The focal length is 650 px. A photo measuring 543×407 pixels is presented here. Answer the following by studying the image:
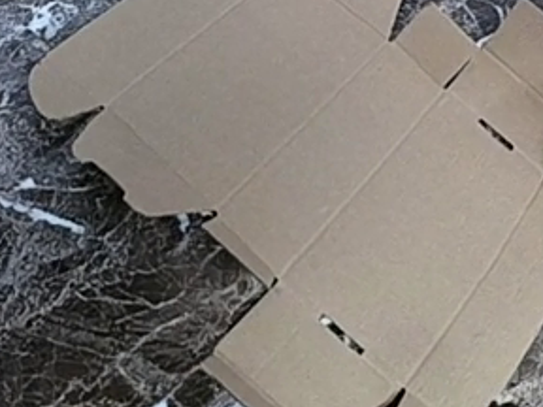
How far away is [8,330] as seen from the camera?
0.31 metres

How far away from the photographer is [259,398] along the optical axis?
0.32 metres

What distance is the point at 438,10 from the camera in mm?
447

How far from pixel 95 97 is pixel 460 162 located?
23.0 cm

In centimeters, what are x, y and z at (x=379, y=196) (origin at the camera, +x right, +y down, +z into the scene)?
(6.4, -0.3, 38.0)

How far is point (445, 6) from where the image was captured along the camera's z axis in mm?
452

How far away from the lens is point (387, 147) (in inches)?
15.50

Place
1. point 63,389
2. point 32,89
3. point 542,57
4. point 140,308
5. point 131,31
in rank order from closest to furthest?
point 63,389, point 140,308, point 32,89, point 131,31, point 542,57

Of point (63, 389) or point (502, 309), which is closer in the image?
point (63, 389)

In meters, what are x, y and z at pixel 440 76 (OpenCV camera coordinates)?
(0.116, -0.084, 0.425)

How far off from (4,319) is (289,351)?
147mm

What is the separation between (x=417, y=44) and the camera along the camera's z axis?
43.1 cm

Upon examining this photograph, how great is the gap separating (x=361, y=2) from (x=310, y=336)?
23.2 cm

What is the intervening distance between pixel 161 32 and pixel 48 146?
103 mm

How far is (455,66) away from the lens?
1.416 feet

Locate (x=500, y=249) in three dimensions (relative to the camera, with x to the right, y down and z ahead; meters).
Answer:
(0.141, 0.031, 0.385)

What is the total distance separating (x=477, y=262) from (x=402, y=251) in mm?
50

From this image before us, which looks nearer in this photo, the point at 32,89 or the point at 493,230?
the point at 32,89

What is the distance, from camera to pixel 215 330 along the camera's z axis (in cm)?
33.2

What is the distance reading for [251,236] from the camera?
0.35 meters

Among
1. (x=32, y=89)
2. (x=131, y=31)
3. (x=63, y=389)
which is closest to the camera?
(x=63, y=389)

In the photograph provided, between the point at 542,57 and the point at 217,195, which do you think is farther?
the point at 542,57

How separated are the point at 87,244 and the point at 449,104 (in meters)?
0.25
